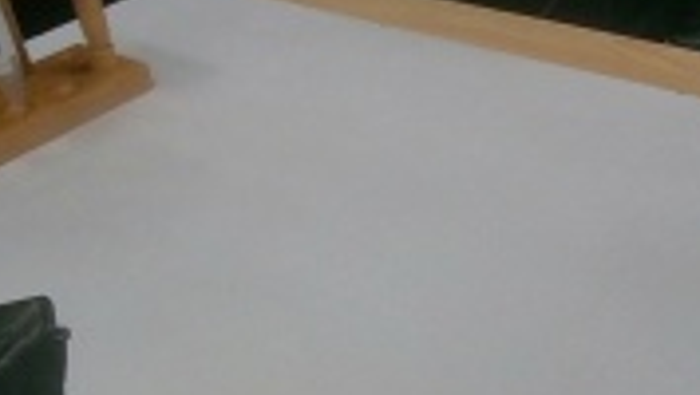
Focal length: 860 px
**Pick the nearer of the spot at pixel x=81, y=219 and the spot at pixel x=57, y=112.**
The spot at pixel x=81, y=219.

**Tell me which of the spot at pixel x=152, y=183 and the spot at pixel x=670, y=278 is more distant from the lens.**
The spot at pixel x=152, y=183.

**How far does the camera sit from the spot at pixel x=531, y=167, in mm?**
Around 394 mm.

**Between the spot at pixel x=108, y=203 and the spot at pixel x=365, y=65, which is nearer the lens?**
The spot at pixel x=108, y=203.

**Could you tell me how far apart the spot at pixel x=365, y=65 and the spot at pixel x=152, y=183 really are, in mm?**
Around 154 mm.

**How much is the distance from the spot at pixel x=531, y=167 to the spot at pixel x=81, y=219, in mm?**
Around 206 mm.

